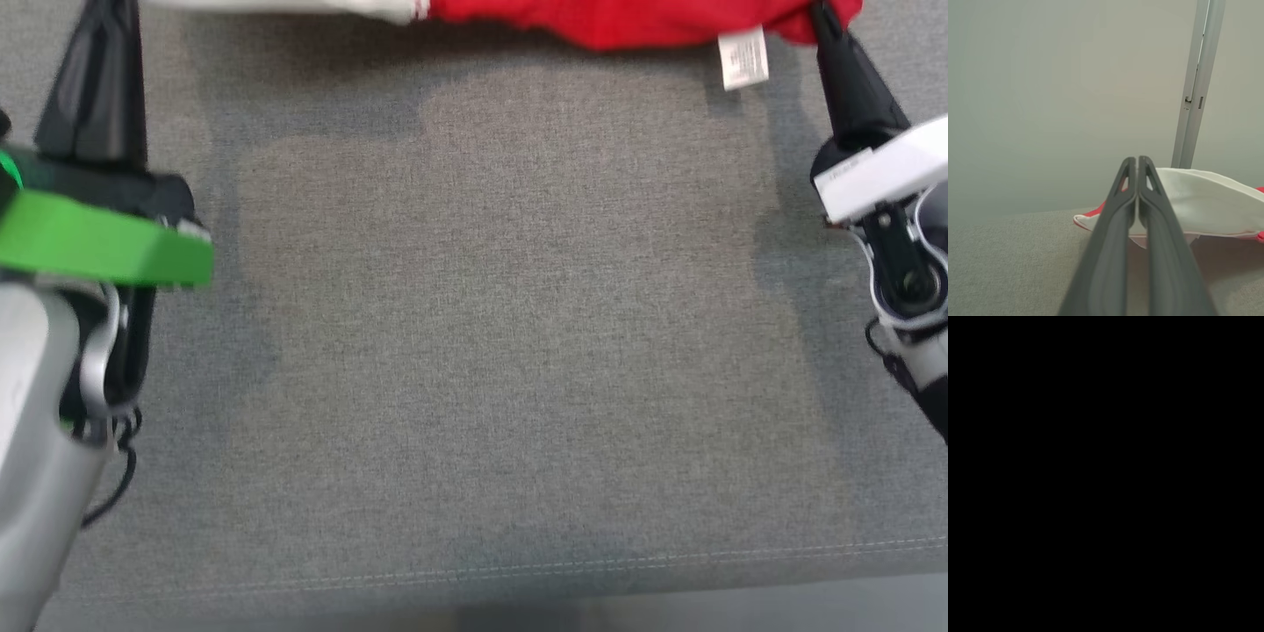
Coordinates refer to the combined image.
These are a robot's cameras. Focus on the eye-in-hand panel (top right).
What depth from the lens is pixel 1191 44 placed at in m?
0.515

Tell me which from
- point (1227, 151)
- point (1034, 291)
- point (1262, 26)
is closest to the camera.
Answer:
point (1034, 291)

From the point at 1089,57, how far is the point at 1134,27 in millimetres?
126

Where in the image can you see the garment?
(1219, 201)

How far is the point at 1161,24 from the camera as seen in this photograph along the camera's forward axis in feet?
1.602

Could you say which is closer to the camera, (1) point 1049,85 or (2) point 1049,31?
(2) point 1049,31

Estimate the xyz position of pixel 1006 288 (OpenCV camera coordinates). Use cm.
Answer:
(-10.7, 14.1, 24.2)

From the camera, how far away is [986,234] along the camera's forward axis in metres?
0.318

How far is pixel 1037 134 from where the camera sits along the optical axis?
22.60 inches

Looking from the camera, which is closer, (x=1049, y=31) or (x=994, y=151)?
(x=1049, y=31)

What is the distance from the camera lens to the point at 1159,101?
0.572 metres

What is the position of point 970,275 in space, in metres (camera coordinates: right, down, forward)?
(-0.155, 0.135, 0.258)

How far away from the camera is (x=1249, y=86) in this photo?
1.902 ft

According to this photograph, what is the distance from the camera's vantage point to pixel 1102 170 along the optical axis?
64.6cm

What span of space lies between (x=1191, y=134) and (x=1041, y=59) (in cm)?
45.7

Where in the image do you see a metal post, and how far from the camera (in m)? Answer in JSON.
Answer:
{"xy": [1197, 82], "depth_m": 0.564}

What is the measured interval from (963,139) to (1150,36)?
52.6 centimetres

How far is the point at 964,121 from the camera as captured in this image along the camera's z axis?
0.540m

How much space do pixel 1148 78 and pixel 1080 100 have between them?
0.182 metres
